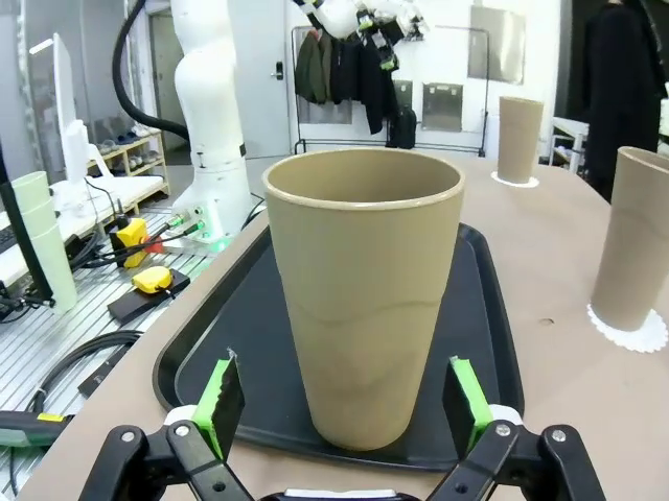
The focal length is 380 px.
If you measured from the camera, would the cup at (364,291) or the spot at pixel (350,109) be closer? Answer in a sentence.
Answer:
In this photo, of the cup at (364,291) and the spot at pixel (350,109), the one closer to the camera is the cup at (364,291).
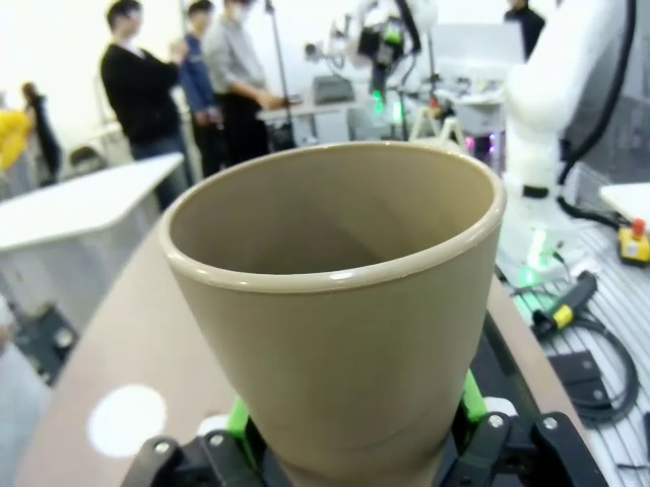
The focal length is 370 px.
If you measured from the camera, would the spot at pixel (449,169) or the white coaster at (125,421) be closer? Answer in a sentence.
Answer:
In this photo, of the spot at pixel (449,169) and the white coaster at (125,421), the one closer to the camera is the spot at pixel (449,169).
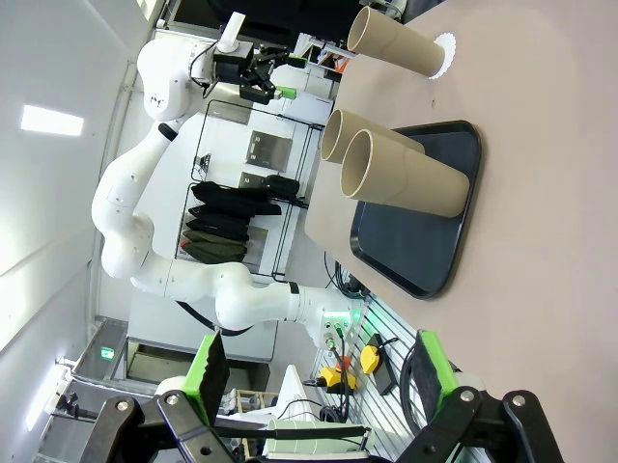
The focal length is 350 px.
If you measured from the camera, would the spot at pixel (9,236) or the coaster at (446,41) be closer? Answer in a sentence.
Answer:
In this photo, of the spot at pixel (9,236) and the coaster at (446,41), the one closer to the camera is the coaster at (446,41).
